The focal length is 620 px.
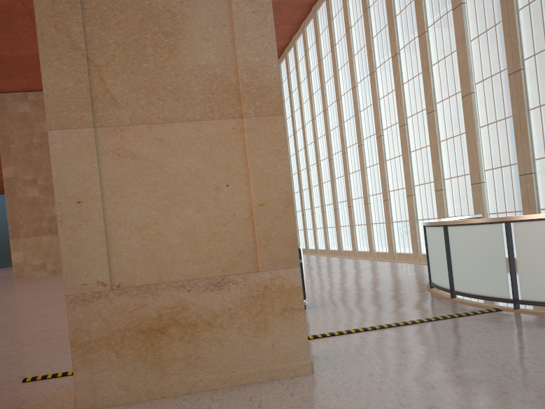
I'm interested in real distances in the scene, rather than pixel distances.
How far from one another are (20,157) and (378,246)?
126 ft

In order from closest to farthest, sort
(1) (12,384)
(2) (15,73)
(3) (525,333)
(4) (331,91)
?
(3) (525,333) < (1) (12,384) < (4) (331,91) < (2) (15,73)

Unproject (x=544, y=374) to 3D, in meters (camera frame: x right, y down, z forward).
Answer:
(3.13, 1.95, 6.95)

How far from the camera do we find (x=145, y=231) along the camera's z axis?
804 centimetres

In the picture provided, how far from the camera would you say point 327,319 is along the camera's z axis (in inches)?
505

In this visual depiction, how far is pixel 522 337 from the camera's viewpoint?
9025 millimetres

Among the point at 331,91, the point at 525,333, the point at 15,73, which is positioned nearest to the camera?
the point at 525,333

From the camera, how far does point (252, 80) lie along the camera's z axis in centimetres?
838

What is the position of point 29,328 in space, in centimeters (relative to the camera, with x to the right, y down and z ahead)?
(-670, 343, 1724)

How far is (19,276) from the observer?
192 feet

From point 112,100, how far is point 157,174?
3.59 ft

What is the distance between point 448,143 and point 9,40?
3340cm

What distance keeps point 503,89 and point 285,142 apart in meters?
16.1

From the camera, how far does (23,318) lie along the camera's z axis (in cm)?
2036

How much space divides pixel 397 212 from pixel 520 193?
11.7 metres

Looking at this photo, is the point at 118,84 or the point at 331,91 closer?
the point at 118,84

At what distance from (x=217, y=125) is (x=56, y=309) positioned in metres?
16.1

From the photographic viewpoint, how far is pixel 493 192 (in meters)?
23.2

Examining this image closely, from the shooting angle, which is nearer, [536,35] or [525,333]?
[525,333]

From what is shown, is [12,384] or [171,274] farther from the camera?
[12,384]

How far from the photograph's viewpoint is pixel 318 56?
4400cm

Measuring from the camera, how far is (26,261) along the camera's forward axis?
2312 inches

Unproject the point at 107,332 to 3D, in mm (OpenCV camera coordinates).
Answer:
(-2079, 1612, 7852)
